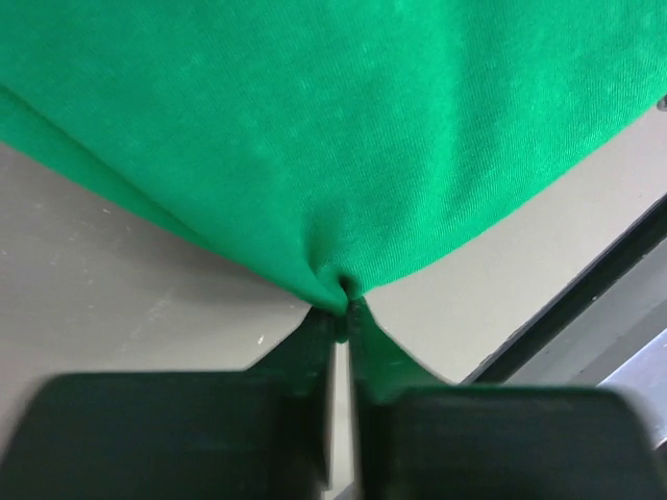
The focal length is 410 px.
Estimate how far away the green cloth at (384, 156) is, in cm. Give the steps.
Physical size: about 13.9 cm
Edges: (33, 156), (583, 156)
Apparent size = 583 - 33 = 550 px
Distance = focal length * physical size / apparent size = 410 * 13.9 / 550 = 10.4 cm
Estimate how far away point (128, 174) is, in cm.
9.0
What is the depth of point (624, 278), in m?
0.248
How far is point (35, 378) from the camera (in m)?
0.125
